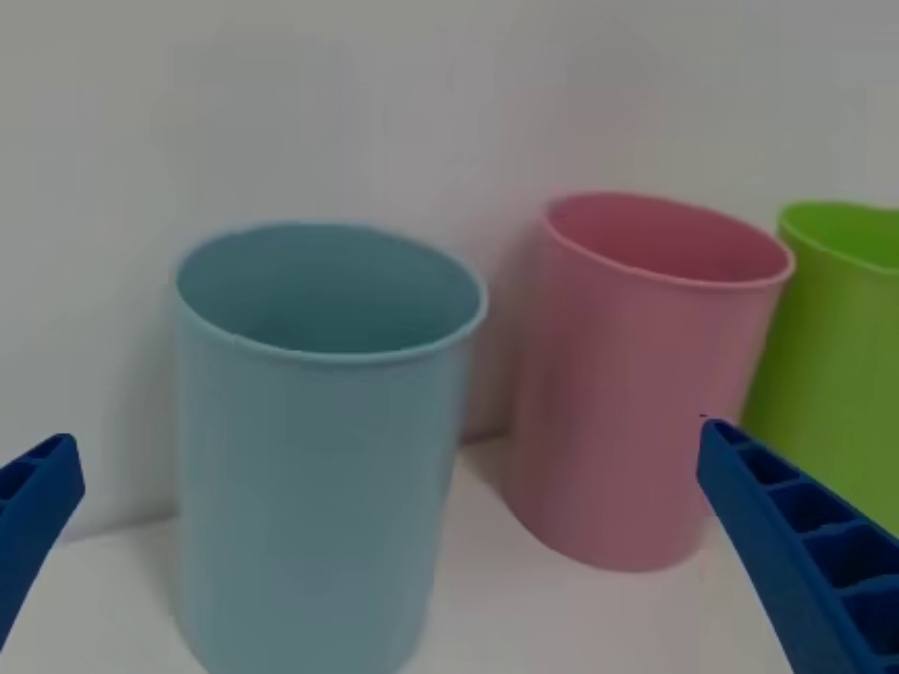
narrower than 200 mm, the pink bin at (628,334)?

Yes.

i need the depth for the pink bin at (628,334)
(Unit: mm) Tell me briefly.

Its depth is about 496 mm.

How far does the camera sit from the blue bin at (318,413), in mm? Tell me briefly.

It's 364 mm away.

How long is the pink bin at (628,334) in reality, in mm? Tell me briefly.

That's around 266 mm.

